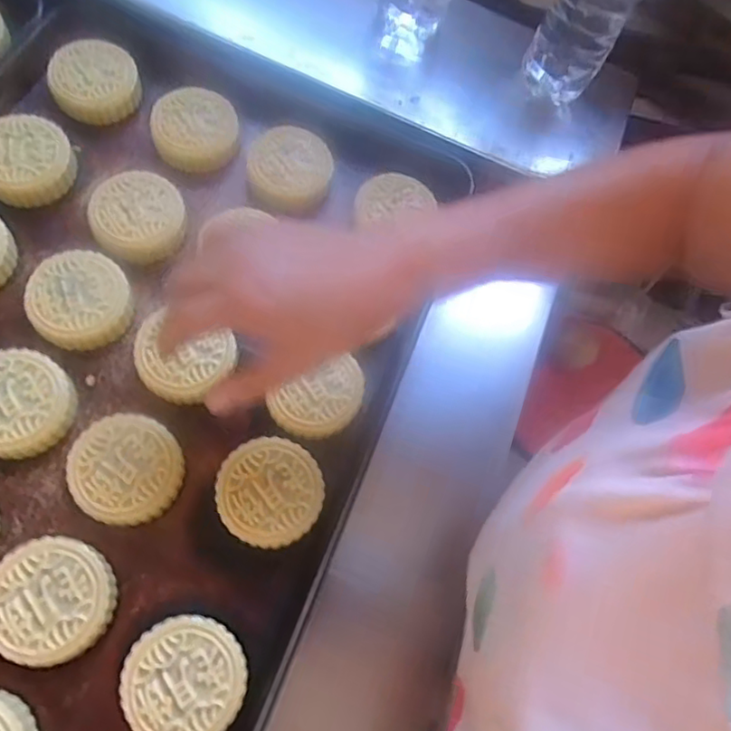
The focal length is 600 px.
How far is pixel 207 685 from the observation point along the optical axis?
0.36 meters

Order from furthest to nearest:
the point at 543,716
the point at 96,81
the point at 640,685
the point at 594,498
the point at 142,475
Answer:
the point at 96,81 → the point at 142,475 → the point at 594,498 → the point at 543,716 → the point at 640,685

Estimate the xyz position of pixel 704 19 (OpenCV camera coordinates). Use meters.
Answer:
(0.359, -0.367, 0.639)

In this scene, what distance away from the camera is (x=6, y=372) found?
0.41 metres

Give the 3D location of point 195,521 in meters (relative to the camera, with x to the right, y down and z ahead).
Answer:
(-0.116, 0.107, 0.414)

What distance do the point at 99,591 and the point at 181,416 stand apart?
0.12 m

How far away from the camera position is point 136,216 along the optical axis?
46.0cm

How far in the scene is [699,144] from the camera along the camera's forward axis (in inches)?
13.29

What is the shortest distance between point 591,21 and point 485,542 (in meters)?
0.42

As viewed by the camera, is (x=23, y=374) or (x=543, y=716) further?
(x=23, y=374)

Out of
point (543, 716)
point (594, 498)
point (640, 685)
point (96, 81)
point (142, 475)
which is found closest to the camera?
point (640, 685)

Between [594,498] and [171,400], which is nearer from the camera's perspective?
[594,498]

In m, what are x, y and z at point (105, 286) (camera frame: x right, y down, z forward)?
(-0.189, -0.058, 0.439)

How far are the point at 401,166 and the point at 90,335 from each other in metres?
0.29

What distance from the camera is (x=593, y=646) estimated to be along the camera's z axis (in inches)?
8.89

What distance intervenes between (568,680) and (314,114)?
46.1 cm

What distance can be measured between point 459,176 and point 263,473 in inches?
12.01

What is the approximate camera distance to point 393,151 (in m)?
0.52

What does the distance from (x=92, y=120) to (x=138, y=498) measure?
1.064ft

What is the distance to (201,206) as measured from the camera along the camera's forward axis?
0.51 meters

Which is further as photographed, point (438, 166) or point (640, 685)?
point (438, 166)

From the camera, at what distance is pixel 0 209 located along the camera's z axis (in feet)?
1.55

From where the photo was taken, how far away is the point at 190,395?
426 mm
